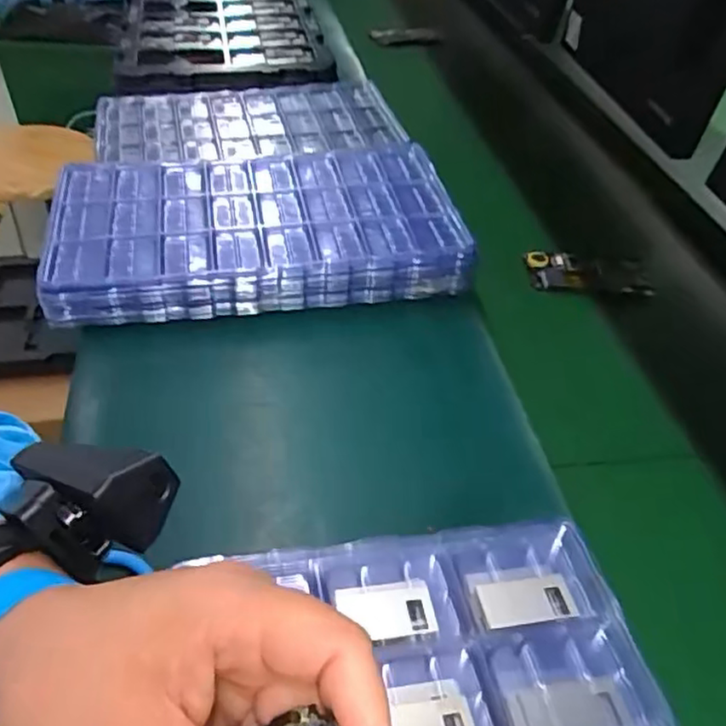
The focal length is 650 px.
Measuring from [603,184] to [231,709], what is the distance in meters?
0.979

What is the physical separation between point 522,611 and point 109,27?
1441 mm

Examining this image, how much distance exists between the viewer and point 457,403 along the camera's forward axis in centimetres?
55.7

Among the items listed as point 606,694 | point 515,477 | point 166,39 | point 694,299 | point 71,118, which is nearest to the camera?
point 606,694

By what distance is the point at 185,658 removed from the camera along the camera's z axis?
6.55 inches

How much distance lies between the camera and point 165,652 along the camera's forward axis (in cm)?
16.5

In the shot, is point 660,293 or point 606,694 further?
point 660,293

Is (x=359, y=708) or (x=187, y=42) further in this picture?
(x=187, y=42)

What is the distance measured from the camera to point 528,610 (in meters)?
0.301

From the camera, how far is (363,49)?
4.161 feet

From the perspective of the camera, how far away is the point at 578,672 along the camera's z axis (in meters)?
0.288

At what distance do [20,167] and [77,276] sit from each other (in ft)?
3.140

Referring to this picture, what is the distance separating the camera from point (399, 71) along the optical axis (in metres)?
1.195

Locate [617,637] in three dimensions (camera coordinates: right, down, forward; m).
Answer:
(0.114, 0.123, 0.295)

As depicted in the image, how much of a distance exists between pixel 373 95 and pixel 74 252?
539 millimetres

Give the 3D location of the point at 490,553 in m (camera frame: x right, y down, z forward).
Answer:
(0.064, 0.095, 0.328)

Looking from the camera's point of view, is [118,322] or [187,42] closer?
[118,322]

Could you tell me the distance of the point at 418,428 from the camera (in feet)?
1.801

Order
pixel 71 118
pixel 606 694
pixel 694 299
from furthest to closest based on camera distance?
pixel 71 118
pixel 694 299
pixel 606 694

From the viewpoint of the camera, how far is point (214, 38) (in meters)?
1.070

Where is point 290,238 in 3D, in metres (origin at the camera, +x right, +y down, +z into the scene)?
(-0.070, -0.119, 0.632)

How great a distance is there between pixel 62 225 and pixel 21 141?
0.945 meters

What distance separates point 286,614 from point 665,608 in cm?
43.8
